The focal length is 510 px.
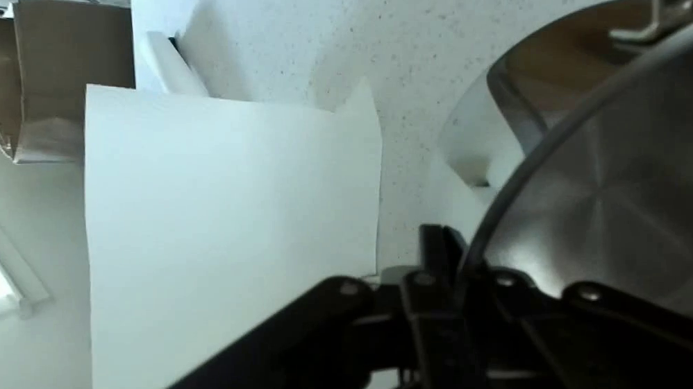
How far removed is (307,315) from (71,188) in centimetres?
331.1

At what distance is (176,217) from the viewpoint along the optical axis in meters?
0.484

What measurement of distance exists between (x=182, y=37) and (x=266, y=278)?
0.306 meters

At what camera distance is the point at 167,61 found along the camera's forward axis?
0.611 metres

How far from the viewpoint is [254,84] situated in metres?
0.529

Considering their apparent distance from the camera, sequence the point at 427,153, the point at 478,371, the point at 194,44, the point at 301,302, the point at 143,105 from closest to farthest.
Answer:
the point at 478,371, the point at 301,302, the point at 427,153, the point at 143,105, the point at 194,44

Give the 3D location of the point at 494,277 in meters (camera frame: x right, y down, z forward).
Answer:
(0.038, 0.022, 0.131)

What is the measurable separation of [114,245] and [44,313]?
2.239 meters

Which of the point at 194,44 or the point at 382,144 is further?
the point at 194,44

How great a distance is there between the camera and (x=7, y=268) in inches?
97.85

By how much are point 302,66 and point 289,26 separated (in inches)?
1.53

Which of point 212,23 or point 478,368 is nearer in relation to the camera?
point 478,368

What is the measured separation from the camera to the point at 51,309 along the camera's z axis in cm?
233.6

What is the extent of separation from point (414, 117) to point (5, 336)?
243.8 centimetres

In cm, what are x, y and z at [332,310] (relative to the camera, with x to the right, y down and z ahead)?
(-0.3, 2.6, 11.2)

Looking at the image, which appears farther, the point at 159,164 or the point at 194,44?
the point at 194,44

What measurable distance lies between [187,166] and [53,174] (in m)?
3.023

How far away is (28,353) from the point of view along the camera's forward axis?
2145mm

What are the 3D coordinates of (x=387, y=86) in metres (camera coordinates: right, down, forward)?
(0.032, -0.086, 0.407)

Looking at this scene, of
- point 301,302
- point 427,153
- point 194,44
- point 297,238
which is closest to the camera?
point 301,302

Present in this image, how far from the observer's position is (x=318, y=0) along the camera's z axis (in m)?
0.437

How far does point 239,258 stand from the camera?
51.4cm

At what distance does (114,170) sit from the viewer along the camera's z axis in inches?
17.98
